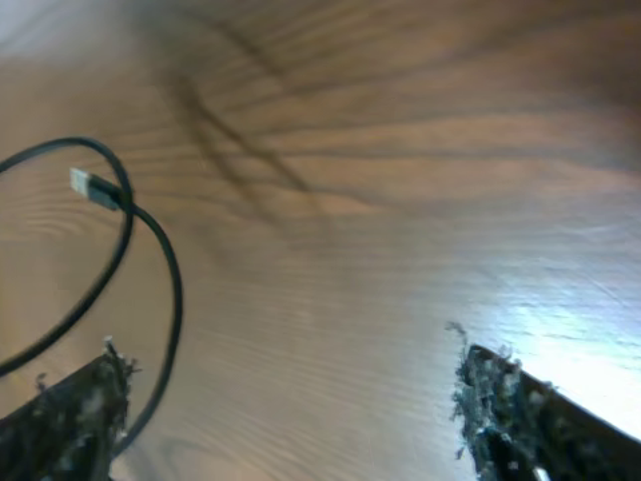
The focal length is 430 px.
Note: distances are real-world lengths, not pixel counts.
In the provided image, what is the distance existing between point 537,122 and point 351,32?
0.08 meters

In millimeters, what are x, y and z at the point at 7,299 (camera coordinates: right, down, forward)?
(-552, 105, 711)

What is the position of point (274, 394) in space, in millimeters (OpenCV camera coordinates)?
(-29, 95, 267)

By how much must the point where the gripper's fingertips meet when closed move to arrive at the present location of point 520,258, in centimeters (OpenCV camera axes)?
(7.9, -2.8, 6.6)

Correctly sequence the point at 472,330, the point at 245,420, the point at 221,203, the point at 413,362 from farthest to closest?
1. the point at 245,420
2. the point at 221,203
3. the point at 413,362
4. the point at 472,330

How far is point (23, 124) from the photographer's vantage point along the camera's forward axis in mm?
478

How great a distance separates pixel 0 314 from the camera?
2.519 feet

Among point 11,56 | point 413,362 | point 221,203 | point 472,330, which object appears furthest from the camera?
point 11,56

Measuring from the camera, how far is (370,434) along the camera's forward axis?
0.22 metres

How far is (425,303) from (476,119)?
76mm

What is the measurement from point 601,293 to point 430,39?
10.5 centimetres

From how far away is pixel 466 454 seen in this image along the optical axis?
0.08 metres

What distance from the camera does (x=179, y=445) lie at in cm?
37.2

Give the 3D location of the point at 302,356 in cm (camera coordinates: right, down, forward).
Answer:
(-1.1, 6.5, 24.3)

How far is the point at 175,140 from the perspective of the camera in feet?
0.92

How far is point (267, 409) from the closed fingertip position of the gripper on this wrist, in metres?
0.20

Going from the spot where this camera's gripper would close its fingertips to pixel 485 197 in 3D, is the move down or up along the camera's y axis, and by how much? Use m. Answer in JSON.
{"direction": "up", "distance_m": 0.050}

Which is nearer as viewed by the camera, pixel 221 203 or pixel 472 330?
pixel 472 330

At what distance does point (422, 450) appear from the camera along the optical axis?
20.4 cm

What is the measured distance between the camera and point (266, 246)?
0.24m

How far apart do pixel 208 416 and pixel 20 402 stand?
0.71 m

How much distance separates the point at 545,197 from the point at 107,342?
42.8 centimetres

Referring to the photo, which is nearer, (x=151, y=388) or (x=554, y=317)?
(x=554, y=317)

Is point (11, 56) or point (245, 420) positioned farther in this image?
point (11, 56)

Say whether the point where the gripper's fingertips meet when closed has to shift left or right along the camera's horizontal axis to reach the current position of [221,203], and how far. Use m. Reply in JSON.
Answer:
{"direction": "left", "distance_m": 0.052}

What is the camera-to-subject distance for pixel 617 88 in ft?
0.44
